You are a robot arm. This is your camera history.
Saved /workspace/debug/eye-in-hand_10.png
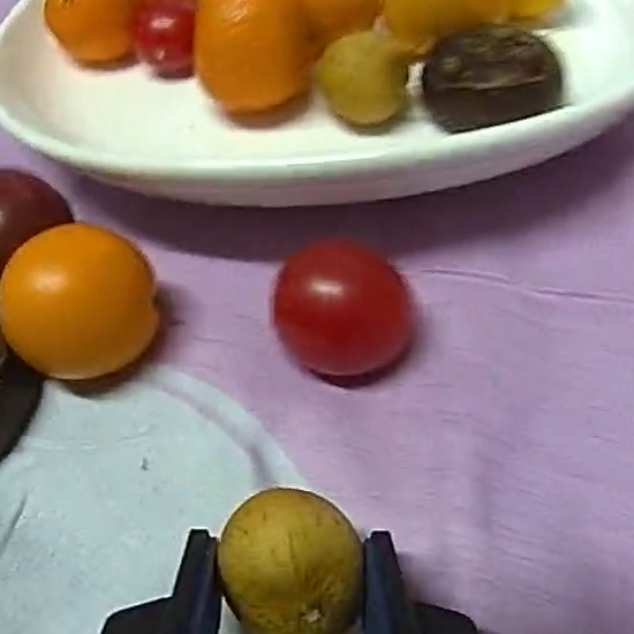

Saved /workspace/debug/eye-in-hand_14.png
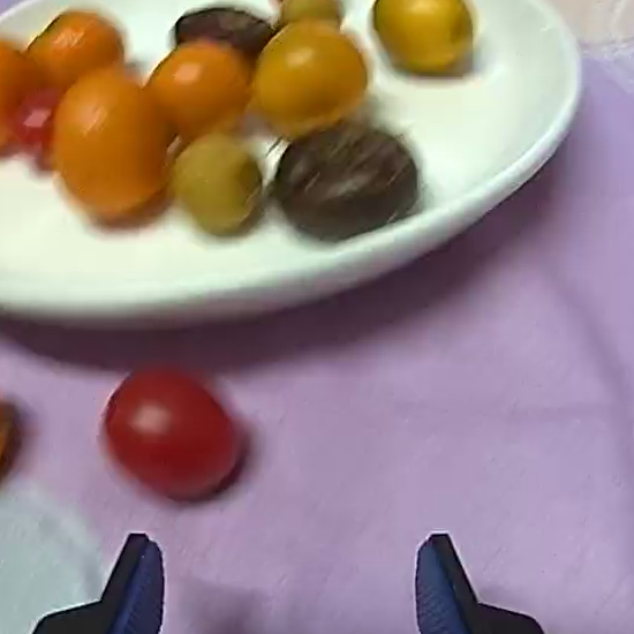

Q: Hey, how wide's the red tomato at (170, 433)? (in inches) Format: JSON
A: {"result_in": 1.3}
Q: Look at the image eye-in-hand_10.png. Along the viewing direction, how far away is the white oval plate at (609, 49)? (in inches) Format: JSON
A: {"result_in": 8.1}
